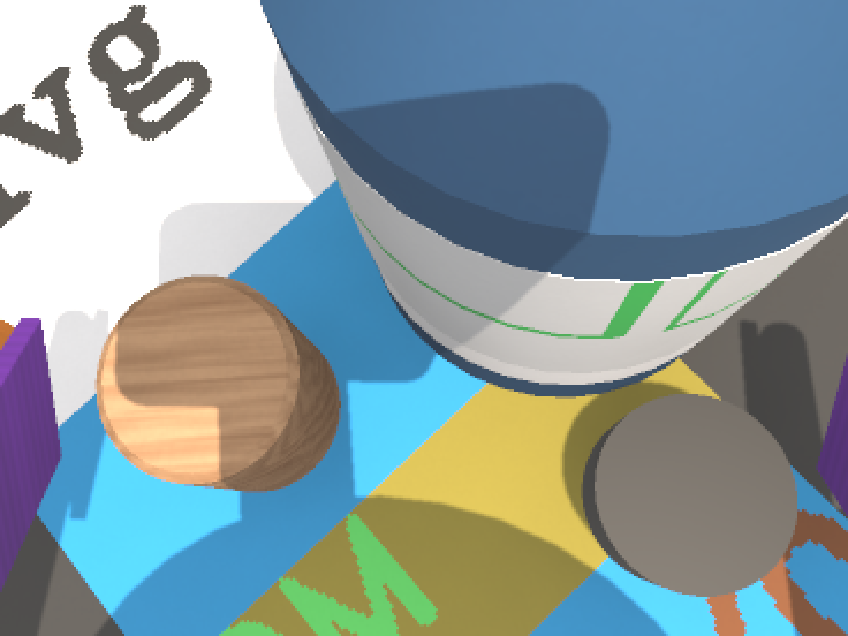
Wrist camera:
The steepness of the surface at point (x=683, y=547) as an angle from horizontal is 0 degrees.
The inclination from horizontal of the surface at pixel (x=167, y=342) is 0 degrees.
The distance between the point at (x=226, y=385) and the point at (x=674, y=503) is 6 cm.
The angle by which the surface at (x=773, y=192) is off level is 56 degrees.
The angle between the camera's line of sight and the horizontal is 78 degrees.
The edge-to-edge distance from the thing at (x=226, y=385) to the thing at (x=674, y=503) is 4 cm.
